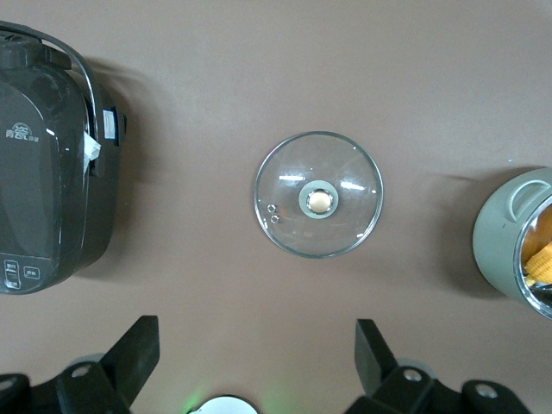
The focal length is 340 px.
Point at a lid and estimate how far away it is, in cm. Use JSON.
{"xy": [319, 185], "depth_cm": 59.2}
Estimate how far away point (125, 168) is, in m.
0.636
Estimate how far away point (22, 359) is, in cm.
71.5
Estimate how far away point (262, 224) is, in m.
0.646
